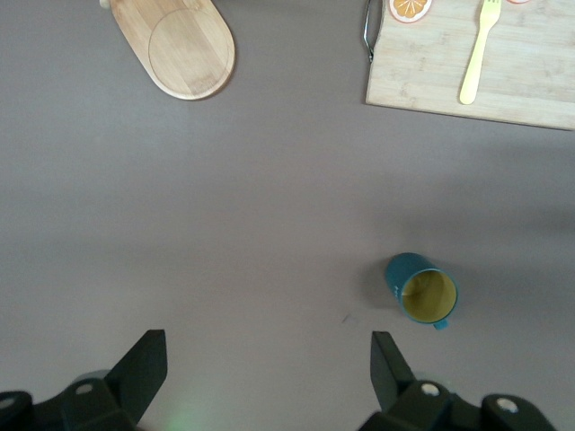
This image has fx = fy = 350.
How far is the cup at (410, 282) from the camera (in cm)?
50.9
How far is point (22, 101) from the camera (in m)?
0.54
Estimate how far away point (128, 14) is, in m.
0.51
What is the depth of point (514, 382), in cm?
60.8
